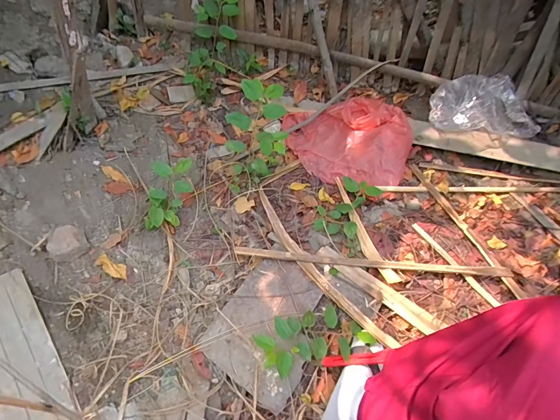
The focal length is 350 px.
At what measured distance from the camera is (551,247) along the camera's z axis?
3.202 feet

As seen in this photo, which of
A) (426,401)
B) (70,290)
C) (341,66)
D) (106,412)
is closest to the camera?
(426,401)

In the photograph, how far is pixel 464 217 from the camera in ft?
3.309

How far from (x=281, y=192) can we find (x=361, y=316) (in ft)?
1.320

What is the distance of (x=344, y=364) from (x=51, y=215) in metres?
0.754

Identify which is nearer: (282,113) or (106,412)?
(106,412)

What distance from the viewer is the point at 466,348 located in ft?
1.608

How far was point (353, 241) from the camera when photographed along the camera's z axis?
0.915m

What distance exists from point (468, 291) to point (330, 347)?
38.3cm

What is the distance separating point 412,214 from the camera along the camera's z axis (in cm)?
101.3

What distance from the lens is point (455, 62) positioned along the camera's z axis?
3.732 ft

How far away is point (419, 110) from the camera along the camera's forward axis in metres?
1.249

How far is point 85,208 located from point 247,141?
0.488 m

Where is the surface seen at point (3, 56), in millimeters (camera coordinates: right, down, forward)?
(-823, -456, 1051)

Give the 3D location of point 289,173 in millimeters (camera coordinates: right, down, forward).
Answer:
(29, -107, 1049)

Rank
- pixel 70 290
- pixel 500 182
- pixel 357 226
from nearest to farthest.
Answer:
pixel 70 290 < pixel 357 226 < pixel 500 182

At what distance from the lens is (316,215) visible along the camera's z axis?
969 mm

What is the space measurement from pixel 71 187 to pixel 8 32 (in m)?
0.605

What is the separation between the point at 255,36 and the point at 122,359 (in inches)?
41.89

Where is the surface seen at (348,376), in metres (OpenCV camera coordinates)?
(0.135, 0.328, 0.696)

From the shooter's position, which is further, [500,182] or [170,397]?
[500,182]

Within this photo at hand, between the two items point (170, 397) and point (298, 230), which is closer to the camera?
point (170, 397)

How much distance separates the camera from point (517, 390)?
398mm
